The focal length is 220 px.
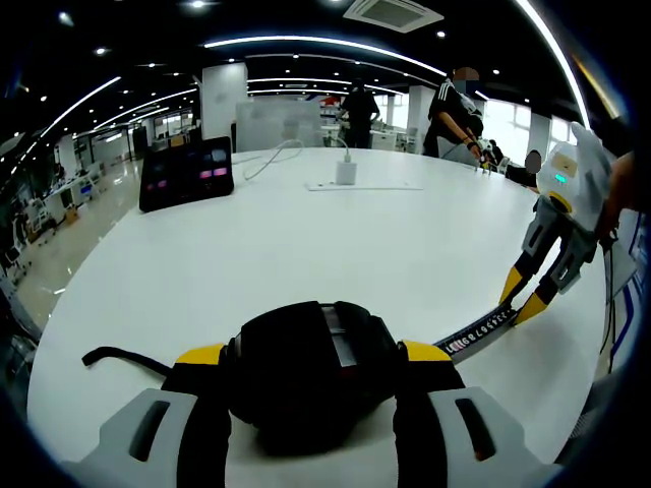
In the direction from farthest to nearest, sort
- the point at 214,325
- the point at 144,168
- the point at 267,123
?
1. the point at 267,123
2. the point at 144,168
3. the point at 214,325

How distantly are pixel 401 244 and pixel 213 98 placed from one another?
504.2 cm

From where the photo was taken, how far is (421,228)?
0.324m

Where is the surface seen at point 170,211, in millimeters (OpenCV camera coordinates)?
(-303, -74, 359)

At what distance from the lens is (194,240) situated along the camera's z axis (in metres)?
0.274

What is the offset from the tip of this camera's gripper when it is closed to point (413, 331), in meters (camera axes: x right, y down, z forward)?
(0.080, 0.015, 0.052)

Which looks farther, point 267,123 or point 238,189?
point 267,123

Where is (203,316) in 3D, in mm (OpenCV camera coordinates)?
(-105, 63, 170)

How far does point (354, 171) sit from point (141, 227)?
0.461 m

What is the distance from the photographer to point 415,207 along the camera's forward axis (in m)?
0.393

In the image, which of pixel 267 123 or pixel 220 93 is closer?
pixel 267 123

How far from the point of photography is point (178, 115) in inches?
144.67

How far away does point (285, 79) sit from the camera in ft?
15.136

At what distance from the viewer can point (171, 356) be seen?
0.426ft

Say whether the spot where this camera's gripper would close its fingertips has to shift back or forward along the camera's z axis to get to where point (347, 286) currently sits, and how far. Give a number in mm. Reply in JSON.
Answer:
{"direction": "forward", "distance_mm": 98}

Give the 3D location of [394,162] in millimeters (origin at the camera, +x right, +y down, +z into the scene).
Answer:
(306, -352, 795)

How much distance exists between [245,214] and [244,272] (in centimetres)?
15.4

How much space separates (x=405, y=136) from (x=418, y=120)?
689mm

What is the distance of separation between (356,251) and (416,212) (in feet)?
0.619

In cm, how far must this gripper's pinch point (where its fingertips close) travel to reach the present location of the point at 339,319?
4.6

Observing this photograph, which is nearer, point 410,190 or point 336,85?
point 410,190

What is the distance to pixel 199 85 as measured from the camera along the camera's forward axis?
10.196ft

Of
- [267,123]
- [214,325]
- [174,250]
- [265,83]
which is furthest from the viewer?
[265,83]

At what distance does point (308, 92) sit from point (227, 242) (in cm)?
662.3

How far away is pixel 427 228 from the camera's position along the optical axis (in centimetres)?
32.7

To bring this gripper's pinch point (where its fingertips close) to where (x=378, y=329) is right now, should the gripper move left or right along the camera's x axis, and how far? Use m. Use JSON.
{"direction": "right", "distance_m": 0.021}

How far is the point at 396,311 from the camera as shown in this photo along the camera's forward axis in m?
0.187
